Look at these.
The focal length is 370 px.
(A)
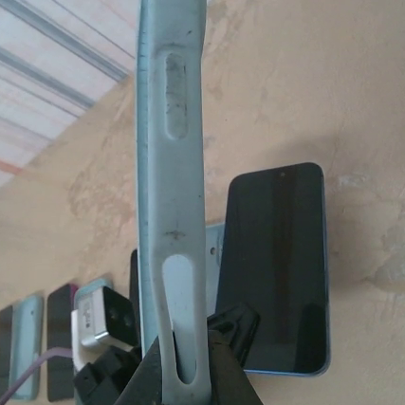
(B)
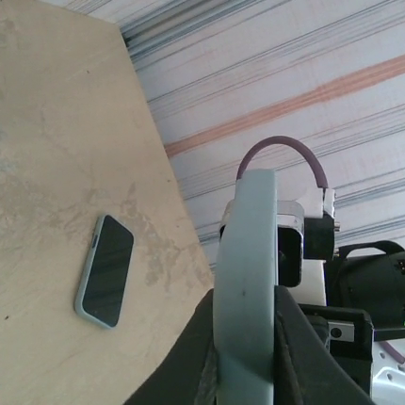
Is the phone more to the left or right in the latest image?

Left.

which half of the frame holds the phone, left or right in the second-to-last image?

Right.

